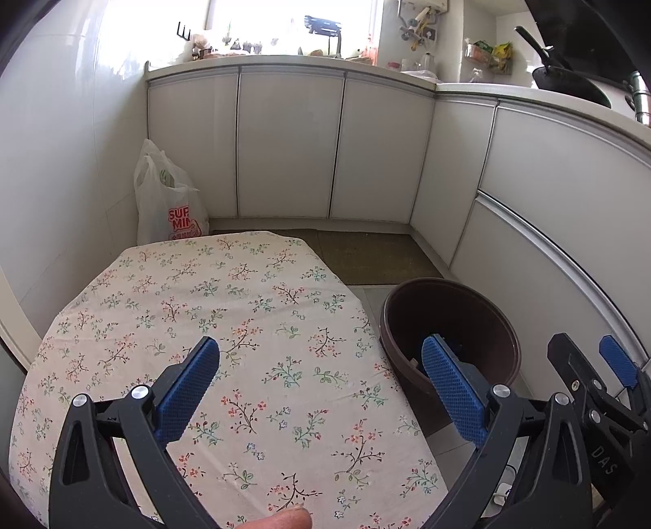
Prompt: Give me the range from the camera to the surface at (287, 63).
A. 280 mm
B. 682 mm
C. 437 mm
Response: B

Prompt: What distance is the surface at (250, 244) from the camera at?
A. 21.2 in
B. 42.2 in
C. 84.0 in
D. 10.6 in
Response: A

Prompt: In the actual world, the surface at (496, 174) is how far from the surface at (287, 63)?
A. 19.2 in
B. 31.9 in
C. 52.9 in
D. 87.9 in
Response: B

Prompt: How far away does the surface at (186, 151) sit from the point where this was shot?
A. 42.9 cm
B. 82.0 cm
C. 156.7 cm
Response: B

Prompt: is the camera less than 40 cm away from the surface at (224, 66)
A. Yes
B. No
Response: B

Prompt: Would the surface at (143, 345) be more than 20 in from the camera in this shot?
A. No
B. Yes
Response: A

